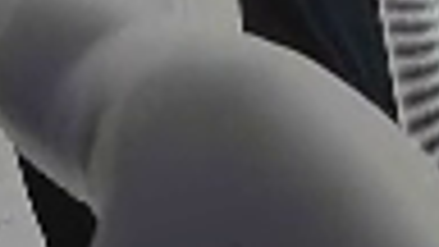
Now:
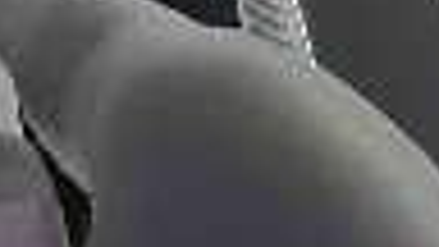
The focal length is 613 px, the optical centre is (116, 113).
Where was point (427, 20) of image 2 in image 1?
out of view
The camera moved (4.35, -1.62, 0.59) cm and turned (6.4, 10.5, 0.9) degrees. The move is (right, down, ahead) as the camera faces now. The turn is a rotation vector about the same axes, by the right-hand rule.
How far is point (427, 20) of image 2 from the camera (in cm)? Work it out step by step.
Same point in image 1: out of view, so can't triangulate
Depth: about 152.2 cm
